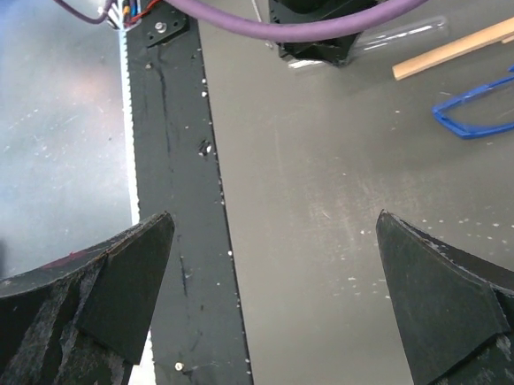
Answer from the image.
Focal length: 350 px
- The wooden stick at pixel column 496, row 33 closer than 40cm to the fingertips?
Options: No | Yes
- Yes
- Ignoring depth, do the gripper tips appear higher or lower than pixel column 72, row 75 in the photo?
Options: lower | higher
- lower
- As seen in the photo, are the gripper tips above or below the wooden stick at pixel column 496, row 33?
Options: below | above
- below
